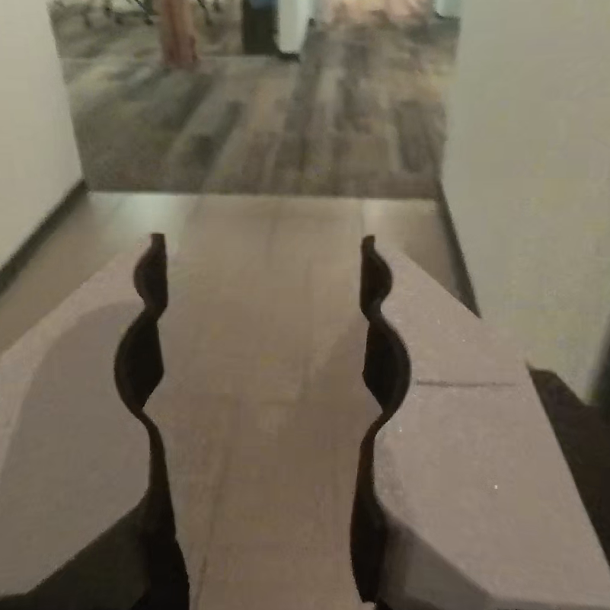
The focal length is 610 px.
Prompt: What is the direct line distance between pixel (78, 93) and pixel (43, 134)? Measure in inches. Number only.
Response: 74.0

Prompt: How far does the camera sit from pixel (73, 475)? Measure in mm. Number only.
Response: 75

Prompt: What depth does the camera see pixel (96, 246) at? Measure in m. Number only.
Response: 2.102

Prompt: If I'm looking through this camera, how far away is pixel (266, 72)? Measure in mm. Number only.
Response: 4067

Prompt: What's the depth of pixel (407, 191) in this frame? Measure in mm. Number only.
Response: 2495

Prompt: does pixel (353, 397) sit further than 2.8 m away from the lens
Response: no

